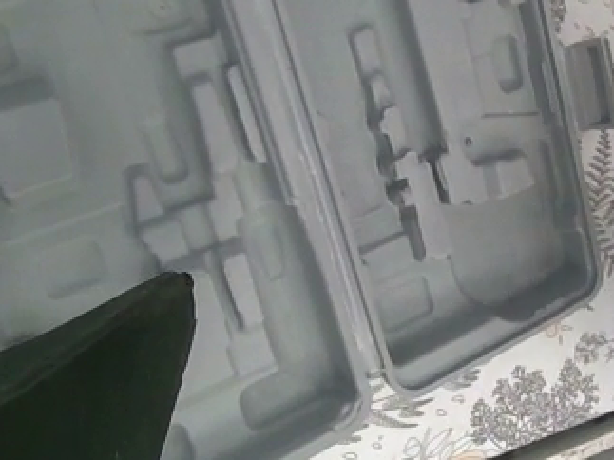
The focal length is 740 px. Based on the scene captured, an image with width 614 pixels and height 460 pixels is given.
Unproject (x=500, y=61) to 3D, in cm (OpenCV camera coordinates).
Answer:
(8.6, -7.5, 31.7)

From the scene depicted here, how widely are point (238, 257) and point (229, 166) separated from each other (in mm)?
35

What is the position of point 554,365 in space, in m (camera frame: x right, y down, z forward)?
(0.126, 0.070, 0.366)

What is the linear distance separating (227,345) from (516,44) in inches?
7.02

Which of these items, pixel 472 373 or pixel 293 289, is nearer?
pixel 293 289

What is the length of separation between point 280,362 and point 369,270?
5.1cm

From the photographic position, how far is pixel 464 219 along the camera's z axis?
0.325 meters

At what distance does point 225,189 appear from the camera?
290mm

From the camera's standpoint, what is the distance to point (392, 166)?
0.998 ft

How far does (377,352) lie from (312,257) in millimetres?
49

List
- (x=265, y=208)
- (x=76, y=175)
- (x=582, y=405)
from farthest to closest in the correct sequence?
(x=582, y=405) → (x=265, y=208) → (x=76, y=175)

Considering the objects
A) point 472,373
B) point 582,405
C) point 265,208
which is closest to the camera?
point 265,208

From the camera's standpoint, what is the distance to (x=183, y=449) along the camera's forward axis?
0.971 ft

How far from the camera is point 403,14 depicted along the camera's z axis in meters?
0.298

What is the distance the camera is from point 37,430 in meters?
0.096

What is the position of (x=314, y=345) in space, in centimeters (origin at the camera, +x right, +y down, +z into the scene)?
(0.4, 4.6, 30.6)

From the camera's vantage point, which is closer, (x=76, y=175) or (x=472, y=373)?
(x=76, y=175)

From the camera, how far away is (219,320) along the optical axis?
0.945 ft

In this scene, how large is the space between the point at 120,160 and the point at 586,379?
0.256 meters

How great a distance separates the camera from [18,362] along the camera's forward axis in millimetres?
104

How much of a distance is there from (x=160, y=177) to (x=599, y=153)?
8.48 inches

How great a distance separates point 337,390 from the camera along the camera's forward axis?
0.997ft

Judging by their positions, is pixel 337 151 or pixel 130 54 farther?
pixel 337 151
